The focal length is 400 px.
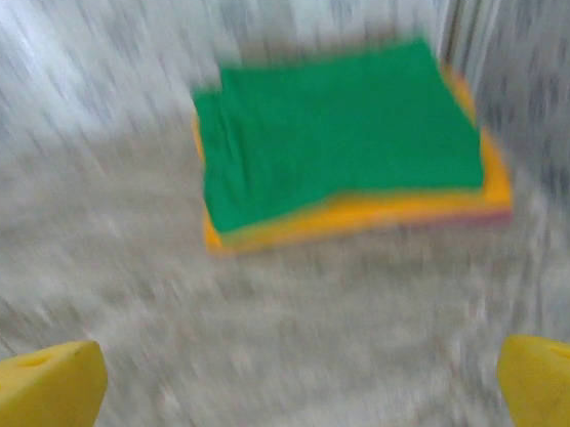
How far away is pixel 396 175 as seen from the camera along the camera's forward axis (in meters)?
0.286

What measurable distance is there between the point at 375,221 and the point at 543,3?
0.852 feet

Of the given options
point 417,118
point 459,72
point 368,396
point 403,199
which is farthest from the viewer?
point 459,72

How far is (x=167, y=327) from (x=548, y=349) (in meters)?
0.254

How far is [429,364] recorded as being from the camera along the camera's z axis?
250mm

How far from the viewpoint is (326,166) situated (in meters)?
0.297

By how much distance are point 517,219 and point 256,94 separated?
0.249 metres

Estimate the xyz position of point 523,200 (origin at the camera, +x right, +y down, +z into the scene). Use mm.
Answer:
(202, -11, 331)

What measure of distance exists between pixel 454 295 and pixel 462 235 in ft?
0.187

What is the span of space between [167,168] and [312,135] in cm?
16.2

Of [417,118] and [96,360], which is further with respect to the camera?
[417,118]

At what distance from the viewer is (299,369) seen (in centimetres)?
25.7

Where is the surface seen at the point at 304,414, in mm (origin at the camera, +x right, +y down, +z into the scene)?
(12, 120, 239)

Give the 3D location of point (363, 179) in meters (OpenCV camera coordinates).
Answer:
(0.056, -0.024, 0.286)

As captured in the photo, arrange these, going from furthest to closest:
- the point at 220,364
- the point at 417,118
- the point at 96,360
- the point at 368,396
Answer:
the point at 417,118 → the point at 220,364 → the point at 368,396 → the point at 96,360

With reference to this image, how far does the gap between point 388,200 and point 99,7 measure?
33.0 centimetres

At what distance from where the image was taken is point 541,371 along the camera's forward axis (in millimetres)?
78

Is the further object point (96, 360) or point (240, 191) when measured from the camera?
point (240, 191)

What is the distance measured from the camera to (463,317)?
0.268 meters

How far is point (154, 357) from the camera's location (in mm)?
273

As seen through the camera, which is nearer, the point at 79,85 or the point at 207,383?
the point at 207,383

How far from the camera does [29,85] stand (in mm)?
428

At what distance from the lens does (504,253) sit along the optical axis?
11.74 inches
